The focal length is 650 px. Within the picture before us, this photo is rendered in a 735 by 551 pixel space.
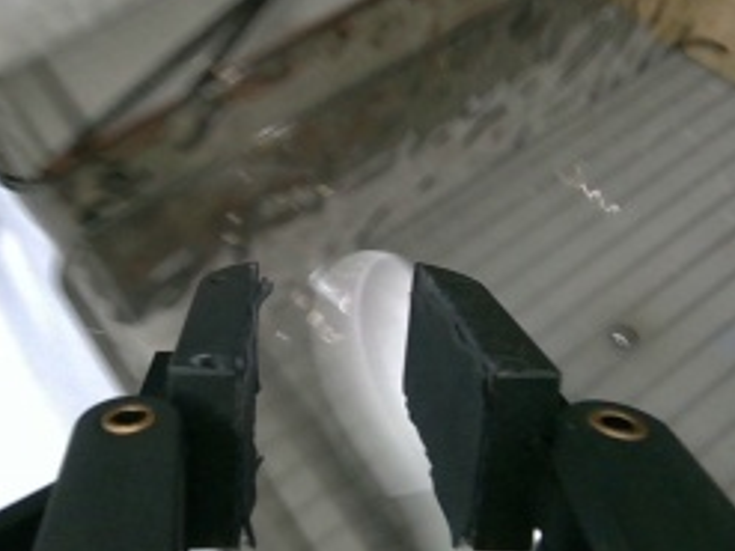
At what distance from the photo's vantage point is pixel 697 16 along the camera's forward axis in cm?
26.6

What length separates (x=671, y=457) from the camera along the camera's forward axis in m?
0.069

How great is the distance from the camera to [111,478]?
0.191 ft

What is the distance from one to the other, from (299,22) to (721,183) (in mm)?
176

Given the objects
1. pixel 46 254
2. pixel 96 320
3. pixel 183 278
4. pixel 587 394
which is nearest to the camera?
pixel 96 320

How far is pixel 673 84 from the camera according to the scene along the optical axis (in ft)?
0.871

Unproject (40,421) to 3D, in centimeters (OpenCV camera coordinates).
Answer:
(-10.4, 4.7, 19.4)

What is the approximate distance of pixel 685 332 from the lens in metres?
0.212

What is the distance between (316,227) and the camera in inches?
7.83

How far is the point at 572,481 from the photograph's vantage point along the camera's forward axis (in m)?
0.068

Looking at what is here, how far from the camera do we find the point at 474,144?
22.7cm

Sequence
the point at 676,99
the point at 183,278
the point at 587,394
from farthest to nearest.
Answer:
1. the point at 676,99
2. the point at 587,394
3. the point at 183,278

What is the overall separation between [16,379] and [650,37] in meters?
0.257

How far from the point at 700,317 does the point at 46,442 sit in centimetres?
20.6

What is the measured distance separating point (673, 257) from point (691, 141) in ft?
0.172

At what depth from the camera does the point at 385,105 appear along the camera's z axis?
0.177 meters

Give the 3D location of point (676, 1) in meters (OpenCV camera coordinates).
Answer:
(0.109, -0.098, 0.248)

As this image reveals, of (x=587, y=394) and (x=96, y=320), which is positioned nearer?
(x=96, y=320)

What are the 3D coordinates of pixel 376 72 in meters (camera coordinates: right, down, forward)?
(0.002, -0.051, 0.166)

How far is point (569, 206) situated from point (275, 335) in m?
0.111

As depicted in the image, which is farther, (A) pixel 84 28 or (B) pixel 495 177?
(A) pixel 84 28

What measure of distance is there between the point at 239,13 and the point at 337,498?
0.707ft

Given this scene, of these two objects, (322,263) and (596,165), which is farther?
(596,165)
